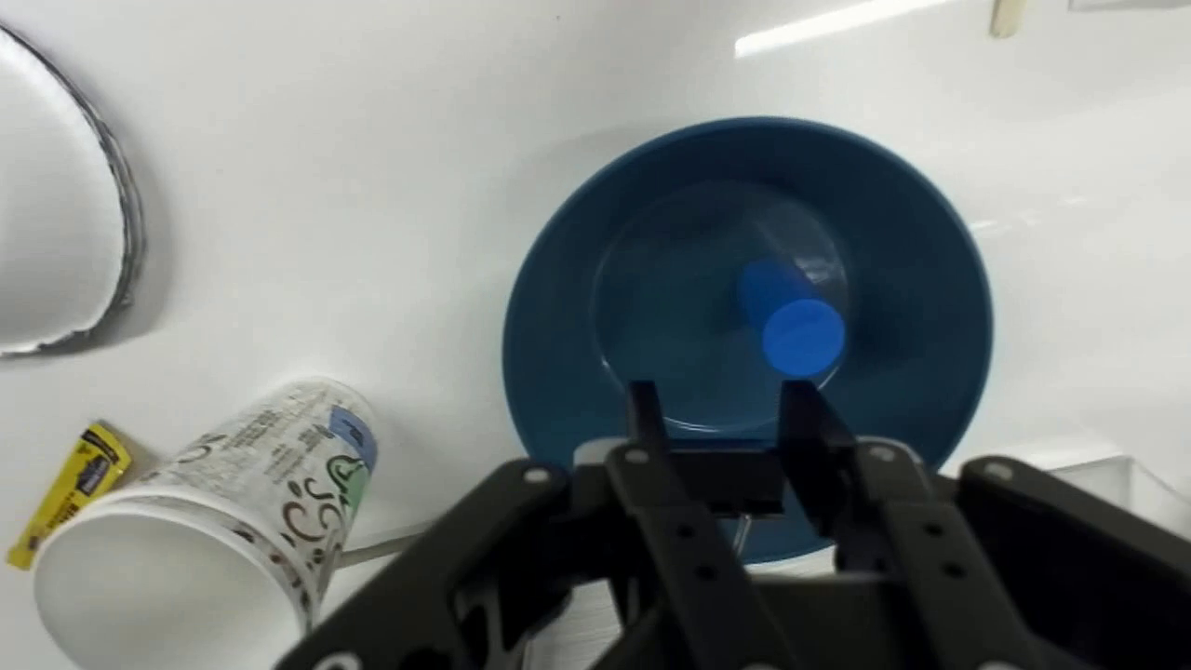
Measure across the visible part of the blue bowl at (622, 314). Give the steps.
Real size ≈ 16.4 cm
Opposite edges: (513, 291), (988, 293)
Size in the image = √((988 − 513)² + (293 − 291)²) = 475 px
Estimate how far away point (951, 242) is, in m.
0.23
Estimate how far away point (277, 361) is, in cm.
32.2
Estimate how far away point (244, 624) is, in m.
0.22
